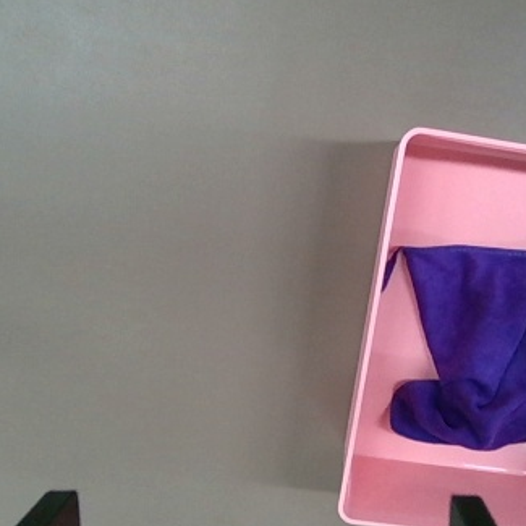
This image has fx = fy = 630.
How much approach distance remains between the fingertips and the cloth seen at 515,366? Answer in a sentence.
Counting only the direction the gripper points, the cloth seen at 515,366 is ahead of the jaw tips by 383 millimeters.
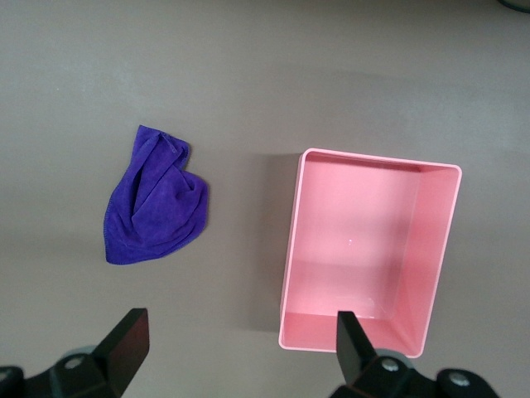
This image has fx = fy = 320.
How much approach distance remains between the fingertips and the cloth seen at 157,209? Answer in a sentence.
Counting only the direction the gripper points, the cloth seen at 157,209 is ahead of the jaw tips by 380 millimeters.
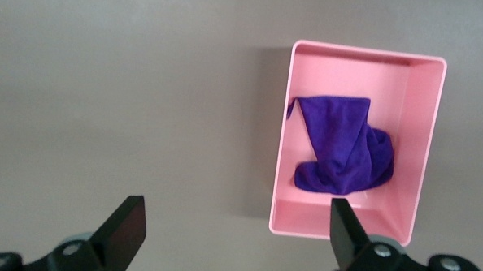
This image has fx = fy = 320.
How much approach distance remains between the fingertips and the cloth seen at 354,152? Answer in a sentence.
Counting only the direction the gripper points, the cloth seen at 354,152 is ahead of the jaw tips by 396 millimeters.
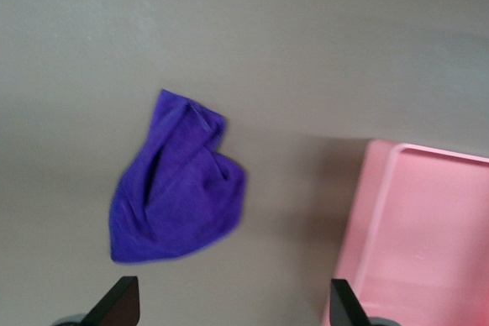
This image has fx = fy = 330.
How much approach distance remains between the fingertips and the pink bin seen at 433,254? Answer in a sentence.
Counting only the direction the gripper points, the pink bin seen at 433,254 is ahead of the jaw tips by 283 millimeters.
